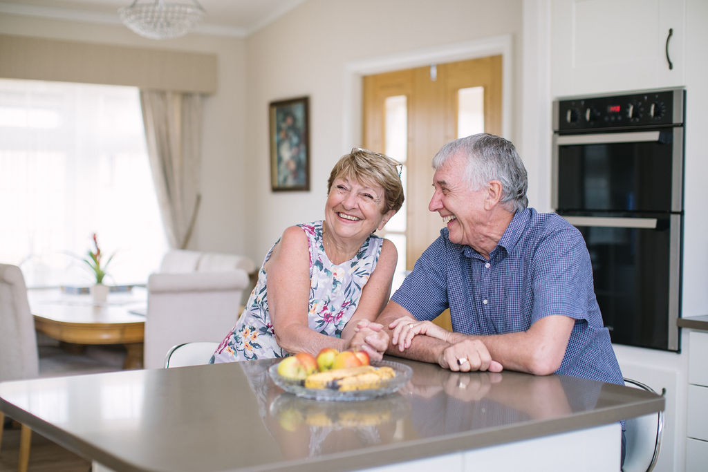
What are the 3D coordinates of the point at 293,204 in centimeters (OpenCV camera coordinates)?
(-50, -26, 586)

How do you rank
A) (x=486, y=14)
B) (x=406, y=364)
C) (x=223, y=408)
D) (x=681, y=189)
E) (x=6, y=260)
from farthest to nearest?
(x=6, y=260) > (x=486, y=14) > (x=681, y=189) > (x=406, y=364) > (x=223, y=408)

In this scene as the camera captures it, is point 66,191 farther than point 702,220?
Yes

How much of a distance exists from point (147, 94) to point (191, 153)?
0.63 m

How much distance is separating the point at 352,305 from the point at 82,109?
4.69 m

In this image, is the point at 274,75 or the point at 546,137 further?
the point at 274,75

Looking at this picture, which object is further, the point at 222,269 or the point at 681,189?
the point at 222,269

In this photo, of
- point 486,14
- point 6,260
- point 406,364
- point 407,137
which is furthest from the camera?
point 6,260

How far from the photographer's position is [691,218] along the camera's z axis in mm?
2586

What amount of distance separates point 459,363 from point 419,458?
0.55m

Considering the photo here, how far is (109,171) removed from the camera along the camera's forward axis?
6070 mm

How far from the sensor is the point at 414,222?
4648mm

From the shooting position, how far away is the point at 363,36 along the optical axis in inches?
194

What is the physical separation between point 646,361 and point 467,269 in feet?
3.88

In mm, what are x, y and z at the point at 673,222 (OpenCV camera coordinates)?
(1170, -51, 2596)

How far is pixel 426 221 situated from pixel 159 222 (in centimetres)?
281

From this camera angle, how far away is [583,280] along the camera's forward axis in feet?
5.52

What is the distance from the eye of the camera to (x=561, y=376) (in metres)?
1.53

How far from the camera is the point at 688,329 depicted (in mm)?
2578

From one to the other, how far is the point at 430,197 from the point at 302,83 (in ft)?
5.87

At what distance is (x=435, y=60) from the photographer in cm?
436

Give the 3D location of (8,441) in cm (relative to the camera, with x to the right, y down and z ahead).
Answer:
(-188, 112, 385)

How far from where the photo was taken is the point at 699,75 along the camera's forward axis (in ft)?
8.41
